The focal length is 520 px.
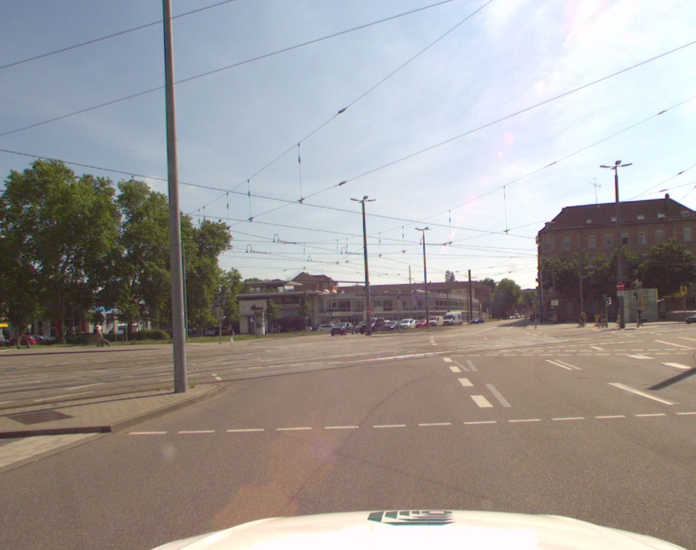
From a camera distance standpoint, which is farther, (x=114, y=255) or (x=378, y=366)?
(x=114, y=255)

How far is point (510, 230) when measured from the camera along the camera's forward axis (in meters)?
25.2

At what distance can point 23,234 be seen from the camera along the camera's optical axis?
5902 cm

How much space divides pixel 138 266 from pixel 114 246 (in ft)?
11.3

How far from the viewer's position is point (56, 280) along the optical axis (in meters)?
57.5

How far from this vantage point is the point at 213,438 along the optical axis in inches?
283

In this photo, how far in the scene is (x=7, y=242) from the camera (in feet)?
181

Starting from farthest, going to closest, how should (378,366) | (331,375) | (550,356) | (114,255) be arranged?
(114,255), (550,356), (378,366), (331,375)

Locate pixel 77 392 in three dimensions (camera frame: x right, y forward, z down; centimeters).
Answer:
(-658, 1334, 291)

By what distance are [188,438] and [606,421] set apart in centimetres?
600

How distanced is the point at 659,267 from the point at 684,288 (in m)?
6.21

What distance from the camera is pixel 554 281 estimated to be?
69.2 meters

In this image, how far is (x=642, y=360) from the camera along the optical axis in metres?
16.2

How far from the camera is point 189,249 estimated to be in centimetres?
6717

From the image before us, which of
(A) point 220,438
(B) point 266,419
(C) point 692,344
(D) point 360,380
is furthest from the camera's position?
(C) point 692,344

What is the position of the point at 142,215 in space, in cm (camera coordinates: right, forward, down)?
(-2414, 6552, -679)

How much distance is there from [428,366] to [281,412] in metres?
8.15

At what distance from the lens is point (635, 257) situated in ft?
234

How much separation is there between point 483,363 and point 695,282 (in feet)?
239

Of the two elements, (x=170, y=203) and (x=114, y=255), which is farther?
(x=114, y=255)

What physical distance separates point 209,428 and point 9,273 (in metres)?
67.1

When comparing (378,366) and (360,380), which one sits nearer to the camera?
(360,380)

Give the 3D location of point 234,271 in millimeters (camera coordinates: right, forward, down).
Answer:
(-16583, 79885, -250)
